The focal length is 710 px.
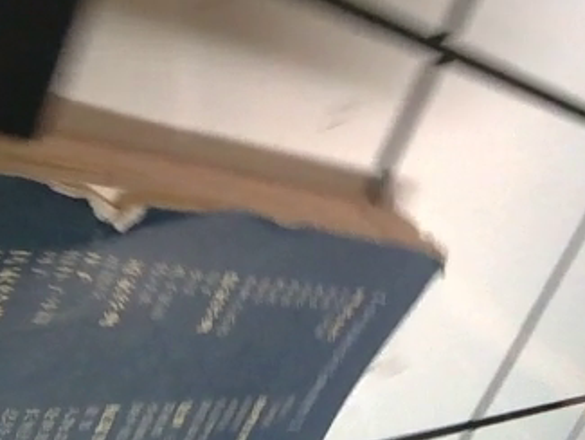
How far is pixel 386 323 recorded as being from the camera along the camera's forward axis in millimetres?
147

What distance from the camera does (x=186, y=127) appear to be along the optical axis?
102mm

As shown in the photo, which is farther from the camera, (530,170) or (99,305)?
(530,170)

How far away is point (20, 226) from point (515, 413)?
0.21 metres

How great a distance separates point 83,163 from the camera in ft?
0.30

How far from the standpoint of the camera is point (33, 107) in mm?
85

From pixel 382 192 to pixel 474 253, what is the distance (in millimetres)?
46

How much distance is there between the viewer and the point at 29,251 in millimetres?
89

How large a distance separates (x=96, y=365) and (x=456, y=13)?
0.09 metres

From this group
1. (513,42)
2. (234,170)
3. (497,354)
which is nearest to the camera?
(234,170)

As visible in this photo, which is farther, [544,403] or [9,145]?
[544,403]

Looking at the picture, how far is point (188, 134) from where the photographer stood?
0.336 ft

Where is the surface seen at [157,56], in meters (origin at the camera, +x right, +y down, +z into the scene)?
(-0.018, -0.022, 0.093)

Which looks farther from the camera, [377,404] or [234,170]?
[377,404]

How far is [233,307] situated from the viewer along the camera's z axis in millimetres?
117

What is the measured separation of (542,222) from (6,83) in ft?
0.48

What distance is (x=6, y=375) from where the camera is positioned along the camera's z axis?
98 mm

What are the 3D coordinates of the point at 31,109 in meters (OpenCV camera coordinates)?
(-0.032, -0.013, 0.085)

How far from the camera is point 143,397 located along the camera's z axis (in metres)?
0.12

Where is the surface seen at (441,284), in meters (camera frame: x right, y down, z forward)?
(0.035, 0.015, 0.172)

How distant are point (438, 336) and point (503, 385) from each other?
5.7 cm

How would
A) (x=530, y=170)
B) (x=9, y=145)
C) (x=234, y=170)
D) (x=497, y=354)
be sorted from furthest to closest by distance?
(x=497, y=354) > (x=530, y=170) > (x=234, y=170) > (x=9, y=145)

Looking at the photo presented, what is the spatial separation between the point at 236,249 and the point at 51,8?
4.6 centimetres
